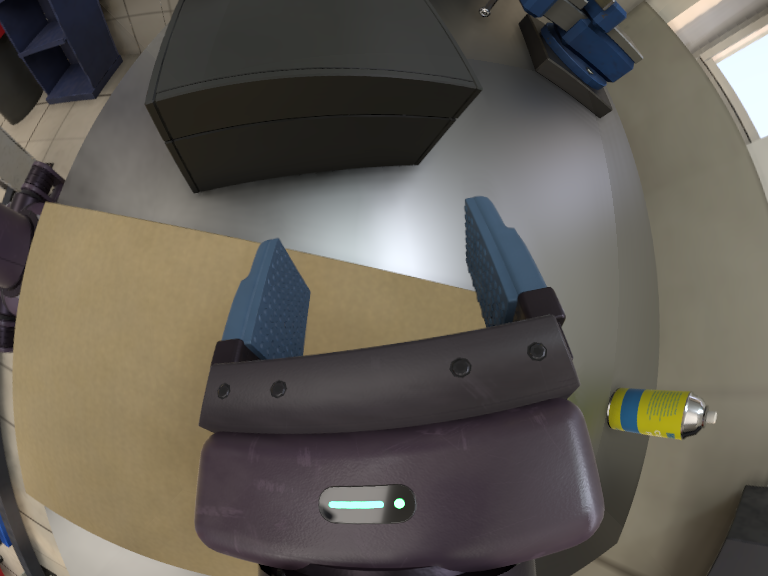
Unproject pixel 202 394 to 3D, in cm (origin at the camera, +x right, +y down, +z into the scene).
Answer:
(-12.9, 7.6, 17.6)

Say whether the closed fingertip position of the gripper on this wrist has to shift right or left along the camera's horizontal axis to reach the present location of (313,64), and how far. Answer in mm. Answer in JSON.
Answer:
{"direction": "left", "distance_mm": 34}

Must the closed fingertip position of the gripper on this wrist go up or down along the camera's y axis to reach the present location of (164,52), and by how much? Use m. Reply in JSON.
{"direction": "up", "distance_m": 0.117}

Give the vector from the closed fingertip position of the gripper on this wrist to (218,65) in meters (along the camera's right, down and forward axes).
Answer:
(-0.083, -0.098, -0.023)

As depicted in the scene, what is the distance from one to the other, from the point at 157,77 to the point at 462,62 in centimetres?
18.8

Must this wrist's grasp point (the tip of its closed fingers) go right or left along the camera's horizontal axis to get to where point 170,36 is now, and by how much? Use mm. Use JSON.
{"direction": "left", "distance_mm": 126}

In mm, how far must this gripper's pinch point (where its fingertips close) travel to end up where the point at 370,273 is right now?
98

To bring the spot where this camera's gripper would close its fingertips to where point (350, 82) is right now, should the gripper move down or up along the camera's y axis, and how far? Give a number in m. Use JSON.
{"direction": "up", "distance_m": 0.095}

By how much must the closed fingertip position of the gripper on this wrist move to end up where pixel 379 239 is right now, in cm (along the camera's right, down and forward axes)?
(-0.1, -2.2, 10.9)

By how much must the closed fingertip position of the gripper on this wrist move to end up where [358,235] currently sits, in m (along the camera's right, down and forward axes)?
(-0.017, -0.025, 0.104)

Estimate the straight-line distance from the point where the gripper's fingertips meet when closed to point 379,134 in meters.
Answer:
0.12

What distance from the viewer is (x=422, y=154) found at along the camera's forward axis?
24.2 cm

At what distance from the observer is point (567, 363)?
5.5 cm

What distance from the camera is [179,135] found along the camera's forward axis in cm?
12.9

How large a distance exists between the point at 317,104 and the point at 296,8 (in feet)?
0.26

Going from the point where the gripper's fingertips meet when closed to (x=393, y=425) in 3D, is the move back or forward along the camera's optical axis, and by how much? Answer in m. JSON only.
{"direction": "back", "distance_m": 0.073}

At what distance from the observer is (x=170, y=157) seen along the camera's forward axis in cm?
19.3

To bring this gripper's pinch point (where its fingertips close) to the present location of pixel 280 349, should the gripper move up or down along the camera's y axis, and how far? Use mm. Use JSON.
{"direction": "down", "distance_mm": 40}

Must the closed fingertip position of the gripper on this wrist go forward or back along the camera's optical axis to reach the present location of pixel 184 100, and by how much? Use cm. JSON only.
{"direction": "back", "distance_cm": 2.4}

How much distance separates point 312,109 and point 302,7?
0.269ft
